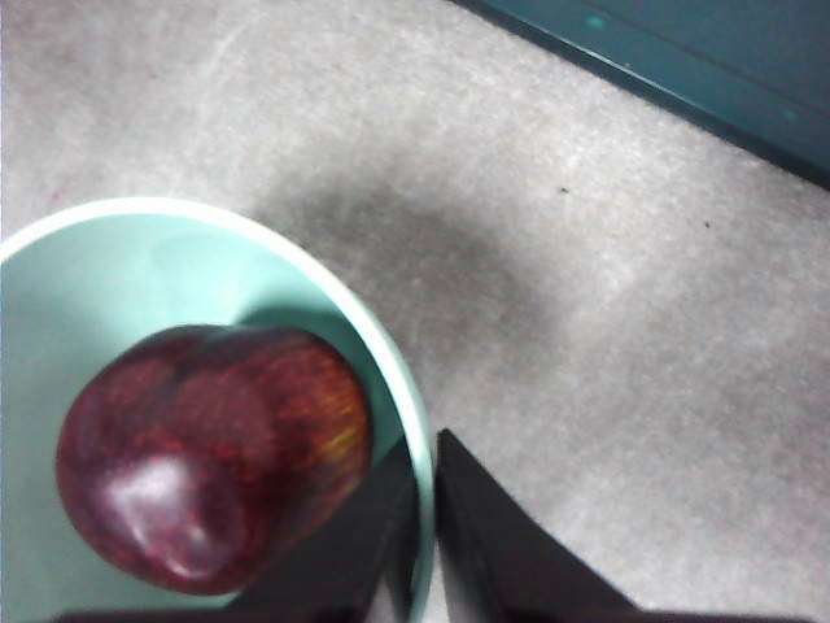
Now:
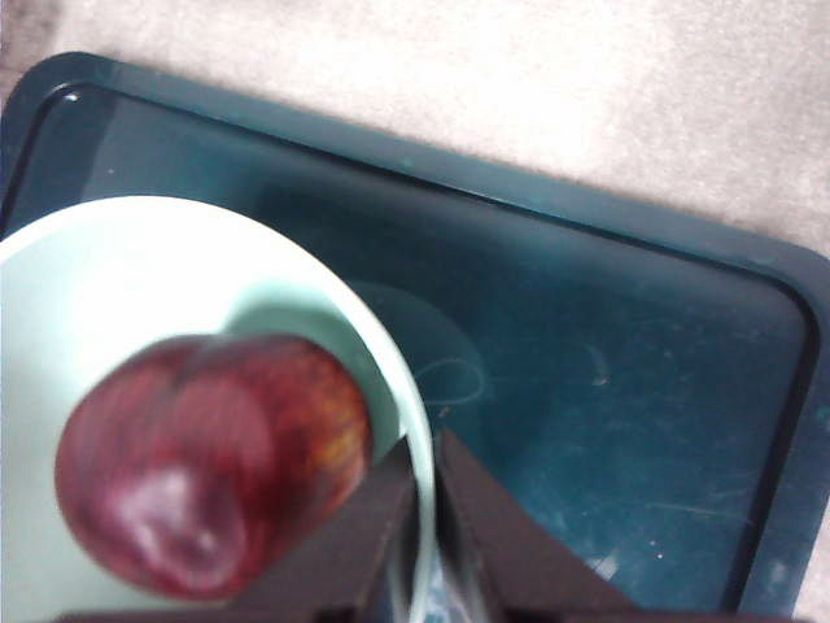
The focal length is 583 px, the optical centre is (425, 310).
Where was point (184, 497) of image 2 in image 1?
moved
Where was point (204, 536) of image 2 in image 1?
moved
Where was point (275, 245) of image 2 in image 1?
moved
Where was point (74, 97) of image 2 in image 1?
out of view
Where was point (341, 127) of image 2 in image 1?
out of view
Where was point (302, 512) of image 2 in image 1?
moved
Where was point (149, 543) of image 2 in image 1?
moved
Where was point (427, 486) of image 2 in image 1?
moved
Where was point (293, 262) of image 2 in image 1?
moved
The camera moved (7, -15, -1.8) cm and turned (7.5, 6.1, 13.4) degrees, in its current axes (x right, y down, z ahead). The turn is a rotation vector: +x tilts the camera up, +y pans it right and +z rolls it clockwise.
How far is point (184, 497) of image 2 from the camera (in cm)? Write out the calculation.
Match in image 1: it moved, so can't triangulate
Estimated depth ≈ 10.2 cm
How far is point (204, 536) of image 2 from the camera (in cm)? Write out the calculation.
Match in image 1: it moved, so can't triangulate
Estimated depth ≈ 10.2 cm
